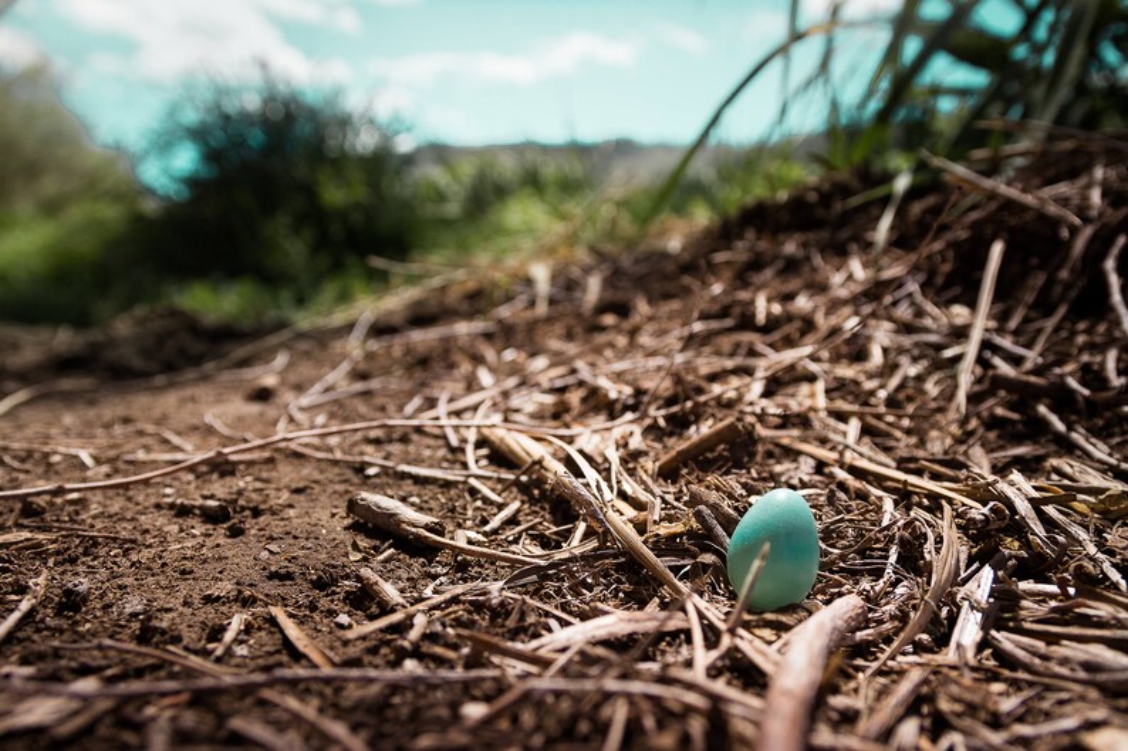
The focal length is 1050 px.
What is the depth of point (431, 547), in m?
0.265
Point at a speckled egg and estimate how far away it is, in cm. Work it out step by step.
Location: (783, 554)
Edges: (769, 609), (783, 489)
Apparent size = sqrt((783 - 769)**2 + (609 - 489)**2) = 121 px
True size ~ 2.7 cm
Distance from the camera = focal length * true size / apparent size = 1050 * 2.7 / 121 = 23.4 cm
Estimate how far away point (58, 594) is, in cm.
24.2
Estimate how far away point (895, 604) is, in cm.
24.0
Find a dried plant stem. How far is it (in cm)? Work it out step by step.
Location: (976, 330)
Edges: (955, 418), (999, 240)
Apparent size = sqrt((999 - 955)**2 + (418 - 240)**2) = 183 px
True size ~ 5.9 cm
Distance from the camera = focal length * true size / apparent size = 1050 * 5.9 / 183 = 33.9 cm
